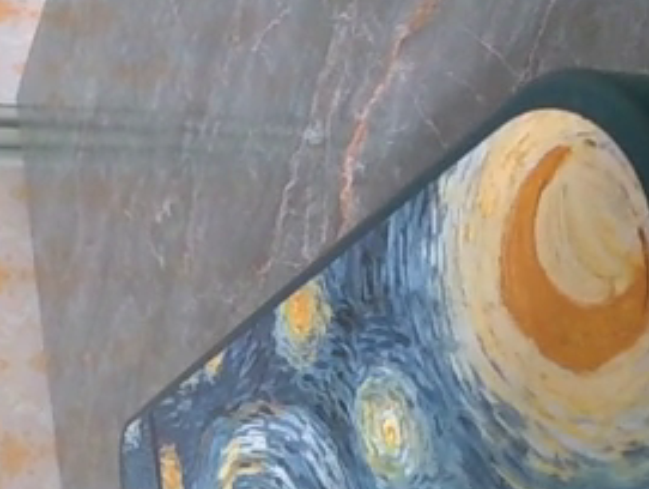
How far does the spot at (82,269) lie from the point of view of this shot?
Answer:
The depth is 22.1 in.
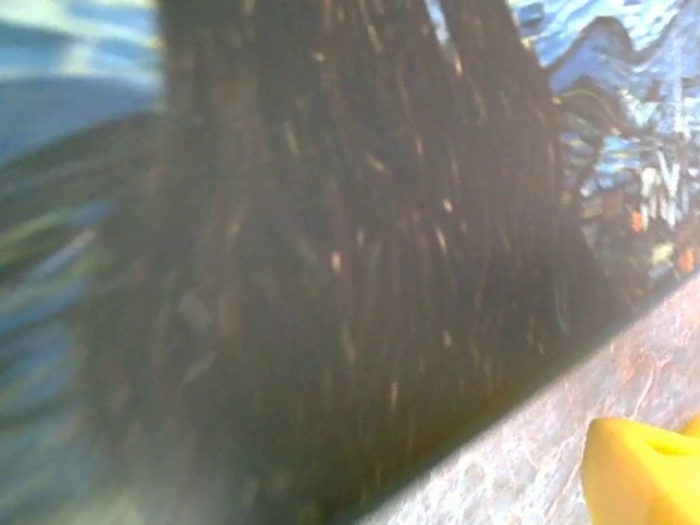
How far does the spot at (83,169) lie from the point of view of this shot?
Answer:
The depth is 1.1 in.
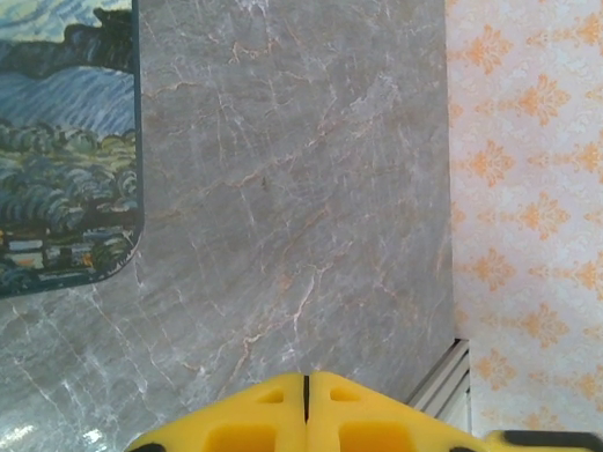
How far does the spot at (519,61) lie from the point of view of this shot?
Answer:
The depth is 21.8 in.
